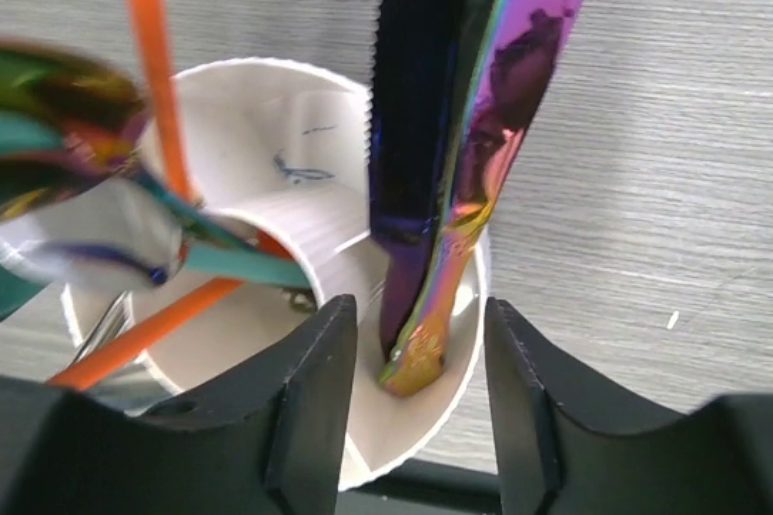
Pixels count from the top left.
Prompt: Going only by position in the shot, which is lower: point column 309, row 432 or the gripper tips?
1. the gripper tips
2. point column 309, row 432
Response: 2. point column 309, row 432

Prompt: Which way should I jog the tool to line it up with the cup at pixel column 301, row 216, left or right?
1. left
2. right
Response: 1. left

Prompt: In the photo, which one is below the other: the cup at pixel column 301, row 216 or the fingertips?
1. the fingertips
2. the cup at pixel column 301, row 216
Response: 1. the fingertips

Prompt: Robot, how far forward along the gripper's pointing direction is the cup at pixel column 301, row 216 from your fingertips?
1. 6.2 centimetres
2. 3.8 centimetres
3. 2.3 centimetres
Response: 2. 3.8 centimetres

